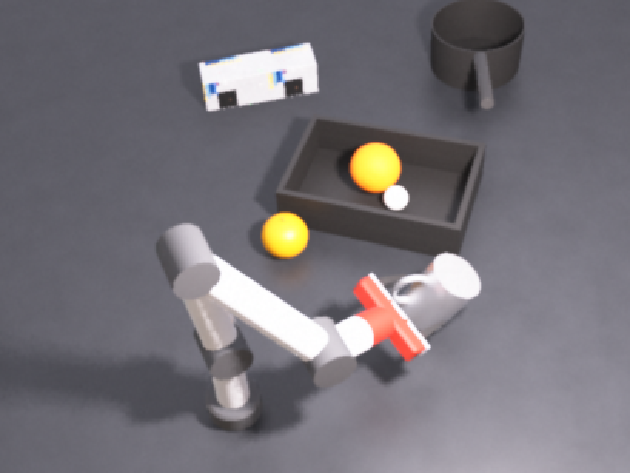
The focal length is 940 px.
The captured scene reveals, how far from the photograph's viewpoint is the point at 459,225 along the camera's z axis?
1477 mm

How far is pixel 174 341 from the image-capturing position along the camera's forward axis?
1445 millimetres

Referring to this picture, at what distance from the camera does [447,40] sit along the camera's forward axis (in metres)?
1.89

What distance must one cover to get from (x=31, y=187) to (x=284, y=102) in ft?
1.67

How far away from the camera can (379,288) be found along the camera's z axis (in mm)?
1325

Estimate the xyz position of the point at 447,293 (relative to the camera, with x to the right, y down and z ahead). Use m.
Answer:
(0.182, 0.078, 1.342)

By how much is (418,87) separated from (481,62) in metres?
0.16

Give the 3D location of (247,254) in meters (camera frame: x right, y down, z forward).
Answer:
(-0.112, 0.031, 1.554)

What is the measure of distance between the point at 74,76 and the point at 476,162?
0.85 meters

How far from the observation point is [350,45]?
1.91 meters

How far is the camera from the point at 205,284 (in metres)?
1.09

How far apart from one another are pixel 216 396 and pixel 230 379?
0.08m

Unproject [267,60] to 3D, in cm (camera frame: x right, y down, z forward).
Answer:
(-9.1, -33.7, 178.1)

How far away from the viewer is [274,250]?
4.950 ft

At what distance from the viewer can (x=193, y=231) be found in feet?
3.61

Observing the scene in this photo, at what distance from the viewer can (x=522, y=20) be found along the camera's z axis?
5.834ft

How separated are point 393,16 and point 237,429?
3.297ft
